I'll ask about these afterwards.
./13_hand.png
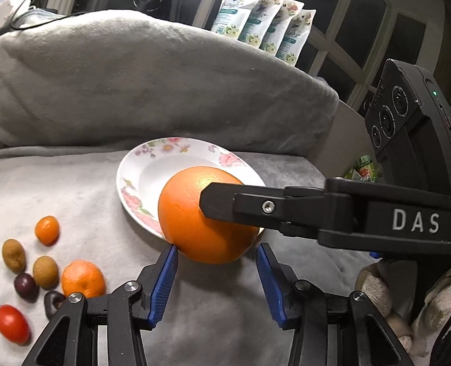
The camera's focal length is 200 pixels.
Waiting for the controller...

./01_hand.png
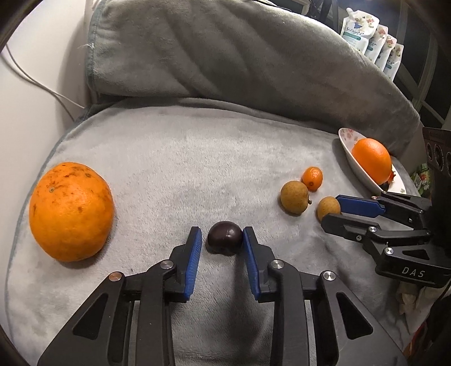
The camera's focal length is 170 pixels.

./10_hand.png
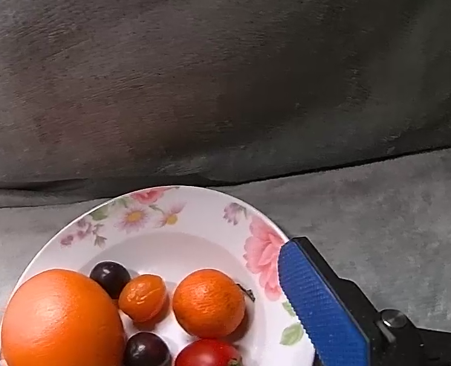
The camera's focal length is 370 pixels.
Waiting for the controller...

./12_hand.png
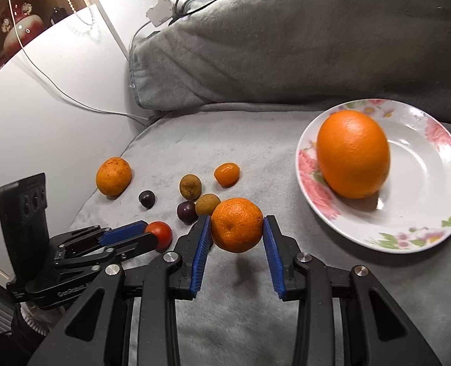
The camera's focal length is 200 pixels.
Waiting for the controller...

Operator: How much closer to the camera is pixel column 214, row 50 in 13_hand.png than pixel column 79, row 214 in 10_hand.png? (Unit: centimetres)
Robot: 4.4 centimeters.
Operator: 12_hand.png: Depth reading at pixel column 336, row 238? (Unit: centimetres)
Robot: Around 13.2 centimeters.
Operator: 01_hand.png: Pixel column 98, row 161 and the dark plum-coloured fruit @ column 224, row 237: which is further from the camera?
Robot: Pixel column 98, row 161.
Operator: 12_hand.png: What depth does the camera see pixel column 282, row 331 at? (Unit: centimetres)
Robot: Around 10.2 centimeters.
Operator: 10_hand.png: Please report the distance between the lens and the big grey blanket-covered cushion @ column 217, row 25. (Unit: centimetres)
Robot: Around 16.0 centimeters.
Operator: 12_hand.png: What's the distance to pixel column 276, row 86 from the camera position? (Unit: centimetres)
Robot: Around 24.7 centimeters.
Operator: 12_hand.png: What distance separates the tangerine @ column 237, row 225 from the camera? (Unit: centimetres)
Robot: Around 11.6 centimeters.
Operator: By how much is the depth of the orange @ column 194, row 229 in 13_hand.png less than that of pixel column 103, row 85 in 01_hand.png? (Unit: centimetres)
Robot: 5.8 centimeters.
